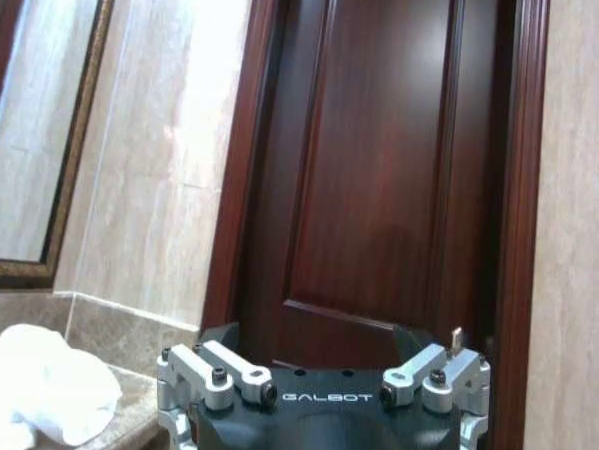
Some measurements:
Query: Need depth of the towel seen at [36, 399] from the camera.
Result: About 50.0 centimeters.
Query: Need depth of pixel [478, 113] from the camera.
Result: About 97.5 centimeters.
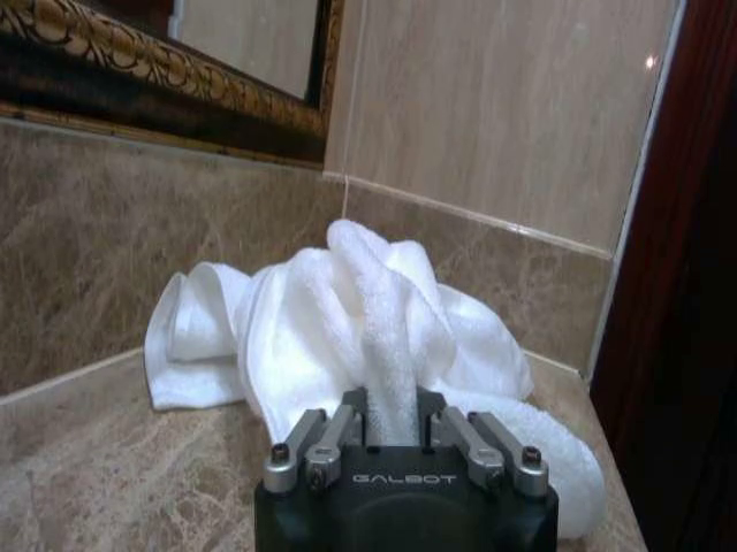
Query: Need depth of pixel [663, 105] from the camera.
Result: About 42.5 centimeters.
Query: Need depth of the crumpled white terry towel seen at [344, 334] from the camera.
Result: About 19.0 centimeters.
